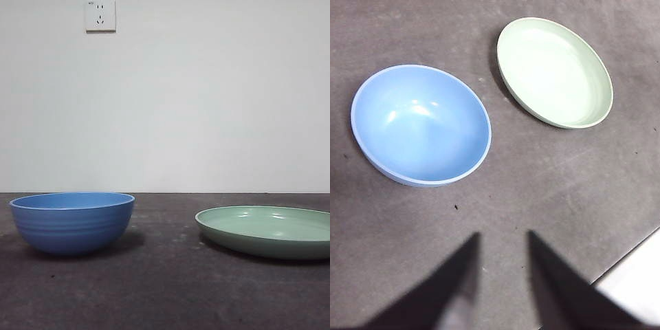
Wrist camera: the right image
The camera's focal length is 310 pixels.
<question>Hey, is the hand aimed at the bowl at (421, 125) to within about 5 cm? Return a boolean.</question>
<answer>false</answer>
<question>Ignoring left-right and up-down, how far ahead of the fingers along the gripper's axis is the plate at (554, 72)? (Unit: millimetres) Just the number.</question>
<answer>409</answer>
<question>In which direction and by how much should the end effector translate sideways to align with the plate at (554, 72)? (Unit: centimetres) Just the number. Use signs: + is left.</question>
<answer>-7.7</answer>
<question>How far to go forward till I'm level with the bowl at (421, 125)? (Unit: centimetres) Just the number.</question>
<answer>24.3</answer>
